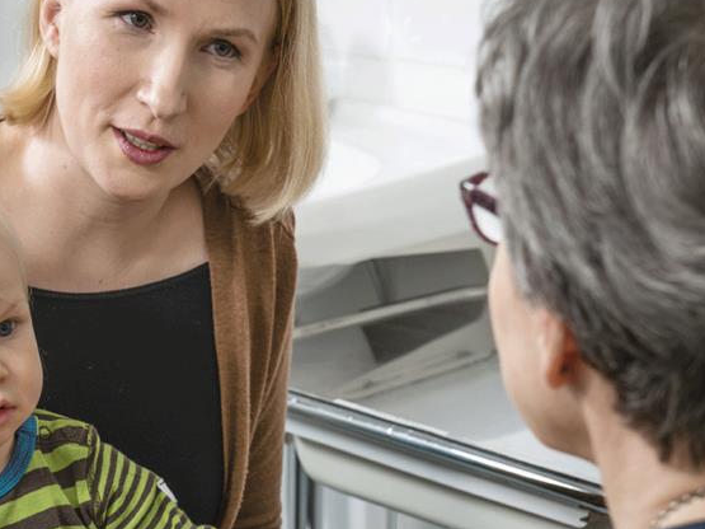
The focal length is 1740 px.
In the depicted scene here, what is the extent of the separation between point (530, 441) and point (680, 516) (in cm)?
106

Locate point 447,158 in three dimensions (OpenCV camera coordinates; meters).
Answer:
(0.12, -0.14, 2.31)

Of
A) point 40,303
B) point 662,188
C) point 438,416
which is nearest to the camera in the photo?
point 662,188

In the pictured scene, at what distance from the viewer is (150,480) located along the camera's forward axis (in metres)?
1.44

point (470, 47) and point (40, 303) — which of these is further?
point (470, 47)

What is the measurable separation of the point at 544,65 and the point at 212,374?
0.85m

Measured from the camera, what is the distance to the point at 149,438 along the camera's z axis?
1616 millimetres

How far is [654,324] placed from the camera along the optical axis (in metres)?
0.84

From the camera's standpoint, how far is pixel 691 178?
81 centimetres

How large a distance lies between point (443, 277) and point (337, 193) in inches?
6.8

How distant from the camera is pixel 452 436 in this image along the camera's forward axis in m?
1.95

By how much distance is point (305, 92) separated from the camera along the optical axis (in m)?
1.66

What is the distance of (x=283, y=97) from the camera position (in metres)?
1.66

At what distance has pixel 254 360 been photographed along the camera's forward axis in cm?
170

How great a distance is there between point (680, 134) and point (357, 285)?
1460 millimetres

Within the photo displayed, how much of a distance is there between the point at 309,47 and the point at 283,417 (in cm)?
37

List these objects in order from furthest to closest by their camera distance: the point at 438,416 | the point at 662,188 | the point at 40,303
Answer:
the point at 438,416, the point at 40,303, the point at 662,188

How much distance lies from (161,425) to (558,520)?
457 mm

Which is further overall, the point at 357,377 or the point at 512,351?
the point at 357,377

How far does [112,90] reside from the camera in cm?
151

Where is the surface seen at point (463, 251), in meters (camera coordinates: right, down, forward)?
(0.14, -0.02, 2.23)

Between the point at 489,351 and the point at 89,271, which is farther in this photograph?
the point at 489,351

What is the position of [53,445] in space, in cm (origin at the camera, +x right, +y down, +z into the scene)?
(-25, 15, 142)
